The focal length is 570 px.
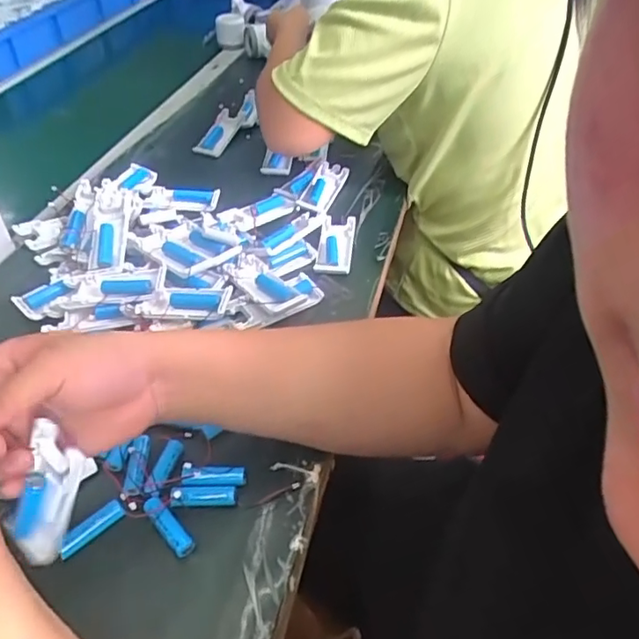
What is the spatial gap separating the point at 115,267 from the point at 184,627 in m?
0.341

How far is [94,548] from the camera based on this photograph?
1.348 ft

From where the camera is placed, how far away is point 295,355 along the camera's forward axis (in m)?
0.419

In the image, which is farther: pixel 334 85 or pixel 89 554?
pixel 334 85

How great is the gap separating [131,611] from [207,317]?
24.8cm

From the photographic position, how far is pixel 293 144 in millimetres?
629

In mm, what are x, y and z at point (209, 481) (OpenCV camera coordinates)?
(-84, 124, 435)

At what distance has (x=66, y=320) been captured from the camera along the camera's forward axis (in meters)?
0.557

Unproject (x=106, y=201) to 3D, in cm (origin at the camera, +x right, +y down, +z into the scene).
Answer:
(-24.2, -13.4, 64.9)

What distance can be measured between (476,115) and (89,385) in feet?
1.634

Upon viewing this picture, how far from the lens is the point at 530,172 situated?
0.668 meters

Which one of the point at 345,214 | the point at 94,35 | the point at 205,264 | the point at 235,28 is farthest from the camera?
the point at 94,35

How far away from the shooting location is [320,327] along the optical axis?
0.454 m

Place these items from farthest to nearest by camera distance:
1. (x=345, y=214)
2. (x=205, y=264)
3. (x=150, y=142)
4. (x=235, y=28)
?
(x=235, y=28) → (x=150, y=142) → (x=345, y=214) → (x=205, y=264)

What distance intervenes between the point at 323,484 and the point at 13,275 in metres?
0.398

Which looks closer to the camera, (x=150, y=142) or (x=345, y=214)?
(x=345, y=214)

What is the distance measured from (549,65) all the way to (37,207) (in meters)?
1.396

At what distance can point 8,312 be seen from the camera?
22.08 inches

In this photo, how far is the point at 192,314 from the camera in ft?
1.763

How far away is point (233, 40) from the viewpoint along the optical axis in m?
1.058

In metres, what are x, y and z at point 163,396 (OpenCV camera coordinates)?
(-0.104, 0.051, 0.379)

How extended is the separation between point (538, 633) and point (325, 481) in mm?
202

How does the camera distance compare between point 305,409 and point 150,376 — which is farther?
point 305,409
